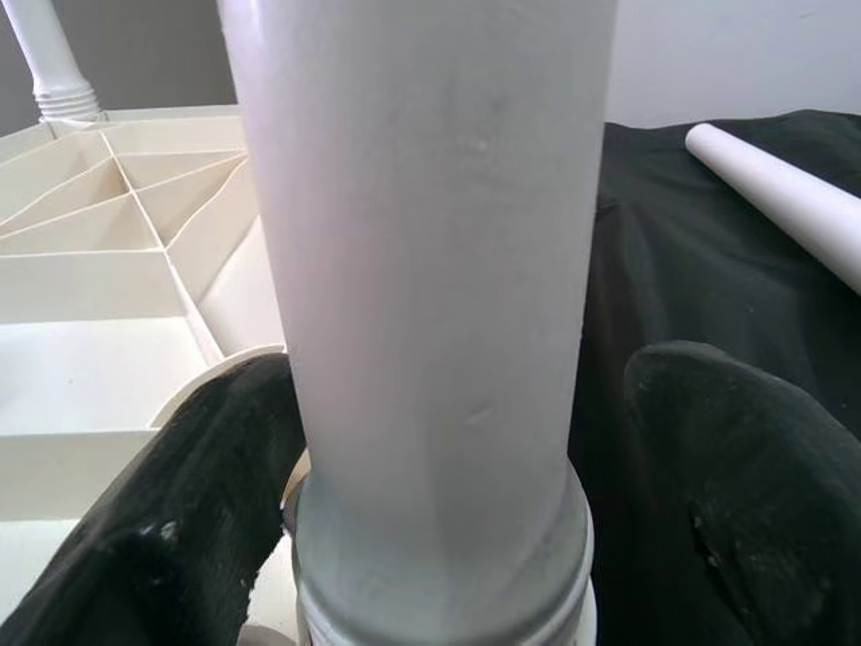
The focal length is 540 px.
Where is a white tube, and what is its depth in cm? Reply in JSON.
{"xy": [821, 216], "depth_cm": 26.5}
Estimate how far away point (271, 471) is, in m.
0.070
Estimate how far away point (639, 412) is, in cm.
8.8
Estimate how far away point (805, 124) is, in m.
0.437
